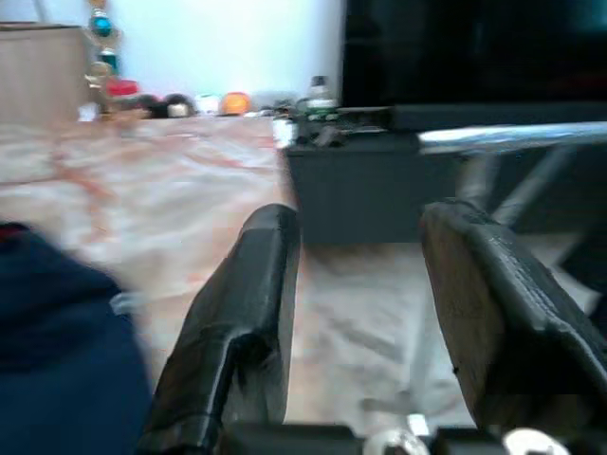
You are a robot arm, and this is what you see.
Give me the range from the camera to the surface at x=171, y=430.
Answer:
58 mm
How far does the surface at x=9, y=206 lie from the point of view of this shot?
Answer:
404 mm
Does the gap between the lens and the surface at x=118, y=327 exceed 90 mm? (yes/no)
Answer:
yes
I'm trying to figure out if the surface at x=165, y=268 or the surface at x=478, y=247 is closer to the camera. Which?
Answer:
the surface at x=478, y=247
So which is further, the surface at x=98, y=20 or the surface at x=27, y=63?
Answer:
the surface at x=98, y=20
